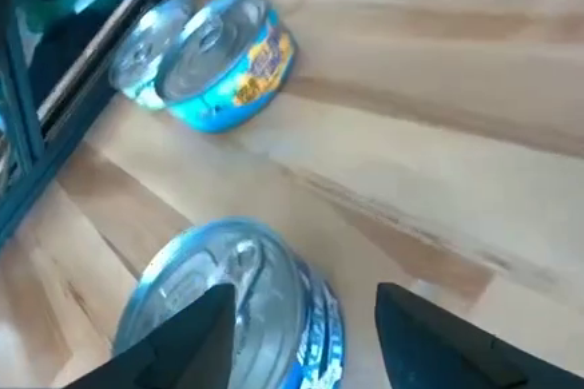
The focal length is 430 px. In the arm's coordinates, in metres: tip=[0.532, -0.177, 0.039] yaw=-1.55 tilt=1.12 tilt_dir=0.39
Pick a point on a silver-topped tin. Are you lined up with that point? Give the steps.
Silver-topped tin: at (142, 47)
Spot straight below the gripper: (387, 357)
Gap right in the image ≈ -0.132 m
Gap up in the image ≈ 0.255 m
Image right, in the arm's axes = (cos(yaw), sin(yaw)) = (cos(-1.55), sin(-1.55)) = (0.021, -1.000)
Image up, in the arm's axes = (-sin(yaw), cos(yaw)) = (1.000, 0.021)
Move = gap right × image right + gap up × image up = -0.132 × (0.021, -1.000) + 0.255 × (1.000, 0.021) = (0.252, 0.137) m
Goal = tip + move = (0.532, -0.177) + (0.252, 0.137) = (0.784, -0.040) m
Distance to move = √(0.252² + 0.137²) = 0.287 m
Lined up (within 0.02 m)? 0.287 ≥ 0.02, so no
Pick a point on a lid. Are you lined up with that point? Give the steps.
Lid: at (217, 38)
Spot straight below the gripper: (387, 357)
Gap right in the image ≈ -0.054 m
Gap up in the image ≈ 0.191 m
Image right, in the arm's axes = (cos(yaw), sin(yaw)) = (cos(-1.55), sin(-1.55)) = (0.021, -1.000)
Image up, in the arm's axes = (-sin(yaw), cos(yaw)) = (1.000, 0.021)
Move = gap right × image right + gap up × image up = -0.054 × (0.021, -1.000) + 0.191 × (1.000, 0.021) = (0.190, 0.058) m
Goal = tip + move = (0.532, -0.177) + (0.190, 0.058) = (0.722, -0.119) m
Distance to move = √(0.190² + 0.058²) = 0.199 m
Lined up (within 0.02 m)? 0.199 ≥ 0.02, so no
